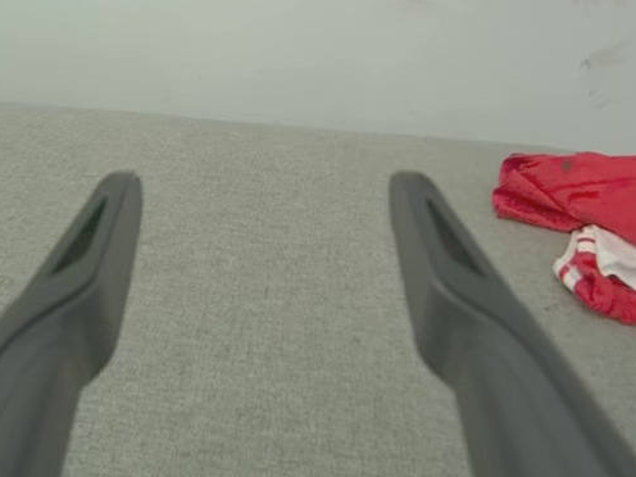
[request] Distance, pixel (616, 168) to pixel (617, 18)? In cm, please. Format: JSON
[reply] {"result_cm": 37.0}
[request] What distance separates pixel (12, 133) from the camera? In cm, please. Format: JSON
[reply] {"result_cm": 45.7}
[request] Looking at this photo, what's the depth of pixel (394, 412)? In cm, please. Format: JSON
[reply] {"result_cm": 27.7}
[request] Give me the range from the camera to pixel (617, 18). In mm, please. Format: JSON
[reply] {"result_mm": 689}
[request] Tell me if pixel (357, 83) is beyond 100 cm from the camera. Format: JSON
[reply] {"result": false}
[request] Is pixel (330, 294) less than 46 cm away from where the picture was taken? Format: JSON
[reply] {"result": true}
